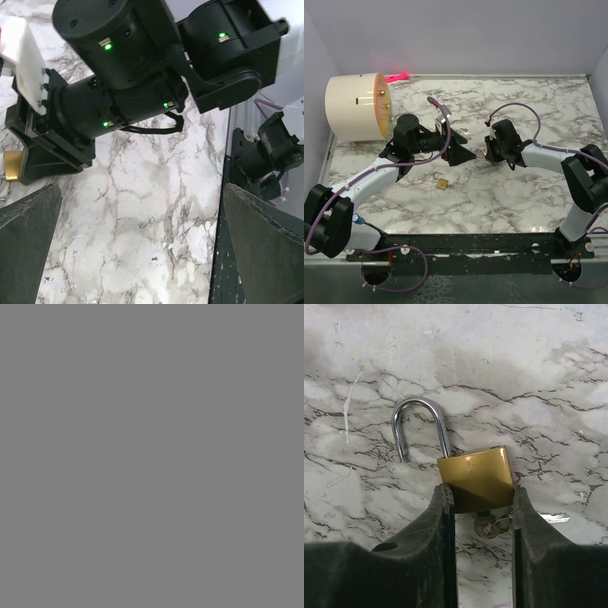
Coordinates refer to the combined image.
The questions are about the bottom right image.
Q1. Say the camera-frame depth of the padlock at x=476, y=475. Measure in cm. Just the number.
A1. 14

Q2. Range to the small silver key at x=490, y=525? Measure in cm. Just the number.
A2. 15

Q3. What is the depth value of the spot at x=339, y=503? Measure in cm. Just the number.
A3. 17

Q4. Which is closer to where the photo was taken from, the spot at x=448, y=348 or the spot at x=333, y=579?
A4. spot at x=333, y=579

